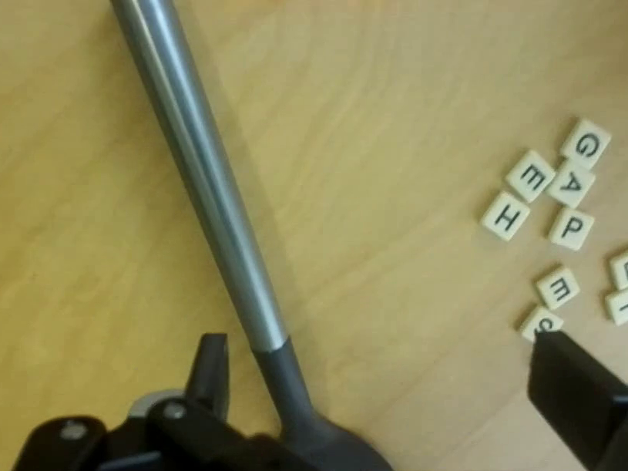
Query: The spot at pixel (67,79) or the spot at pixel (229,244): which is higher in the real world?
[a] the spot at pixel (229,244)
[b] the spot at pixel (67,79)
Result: a
